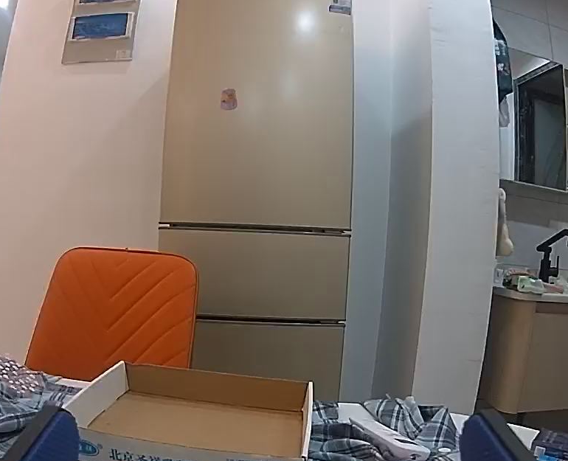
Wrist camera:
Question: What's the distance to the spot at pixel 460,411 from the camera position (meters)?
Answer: ~1.329 meters

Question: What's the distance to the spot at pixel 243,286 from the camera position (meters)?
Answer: ~1.216 meters

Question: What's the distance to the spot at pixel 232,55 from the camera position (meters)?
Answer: ~1.224 meters

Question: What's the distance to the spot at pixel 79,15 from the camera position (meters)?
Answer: ~1.712 meters

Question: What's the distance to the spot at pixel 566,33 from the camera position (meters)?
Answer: ~1.817 meters

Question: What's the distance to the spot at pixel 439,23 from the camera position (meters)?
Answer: ~1.333 meters

